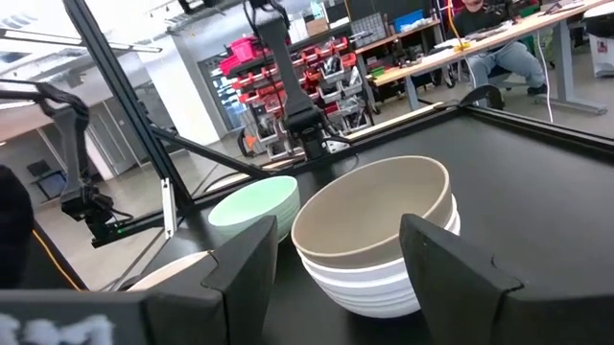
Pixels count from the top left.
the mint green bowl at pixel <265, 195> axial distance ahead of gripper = 36.2 cm.
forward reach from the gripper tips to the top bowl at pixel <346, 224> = 19.3 cm.
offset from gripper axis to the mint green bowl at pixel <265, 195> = Left 8.1 cm / down 15.5 cm.
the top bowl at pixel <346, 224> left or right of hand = Right.
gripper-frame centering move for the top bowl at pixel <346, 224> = Right 3.0 cm / down 11.1 cm.
